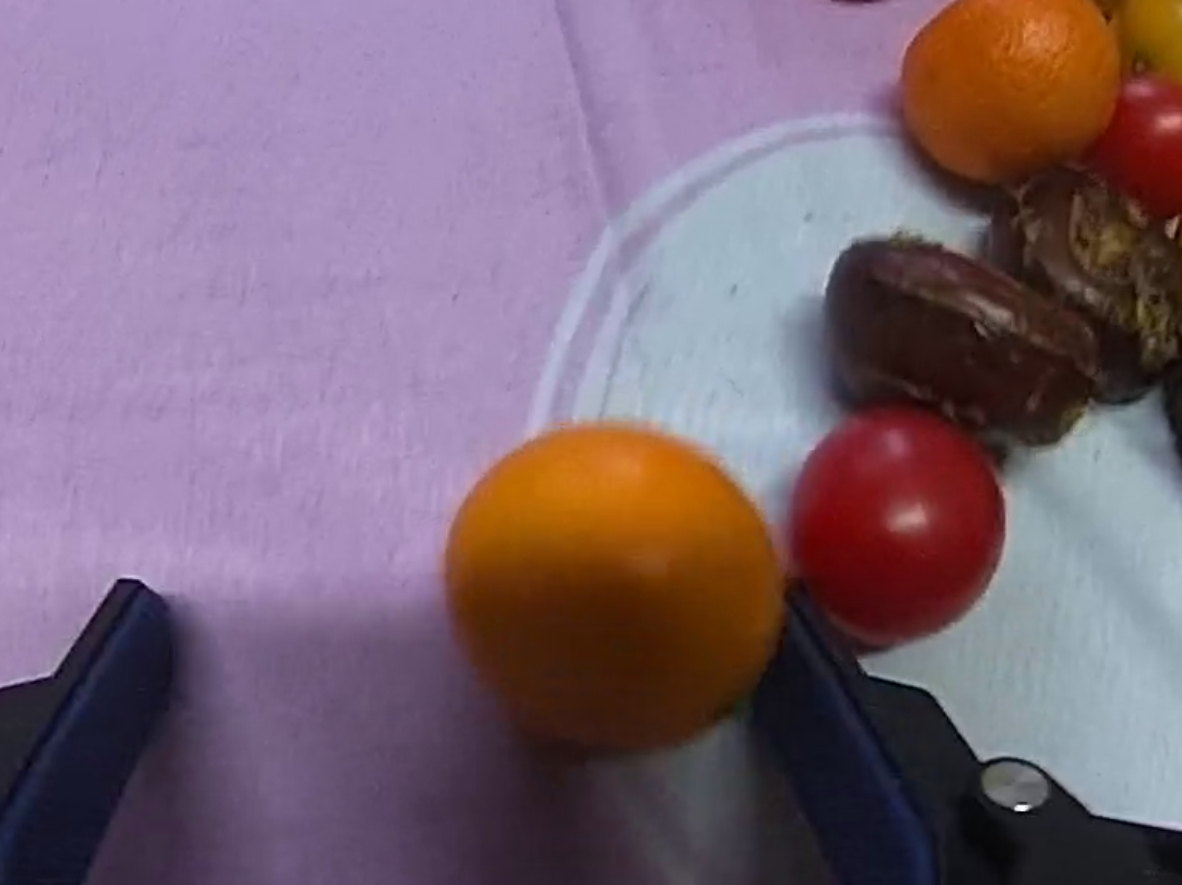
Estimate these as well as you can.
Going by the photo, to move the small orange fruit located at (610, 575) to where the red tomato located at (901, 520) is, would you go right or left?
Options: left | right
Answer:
right
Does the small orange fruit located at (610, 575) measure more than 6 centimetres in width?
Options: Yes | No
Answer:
No
